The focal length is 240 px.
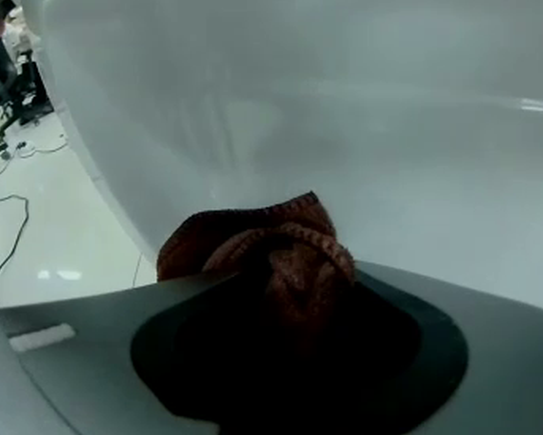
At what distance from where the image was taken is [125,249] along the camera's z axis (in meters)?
0.494

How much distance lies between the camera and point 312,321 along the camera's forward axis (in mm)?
93

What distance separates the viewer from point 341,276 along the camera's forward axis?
88 mm

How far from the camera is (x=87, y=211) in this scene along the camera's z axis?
604mm

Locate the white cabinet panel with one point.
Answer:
(456,30)

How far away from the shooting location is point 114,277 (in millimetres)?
446
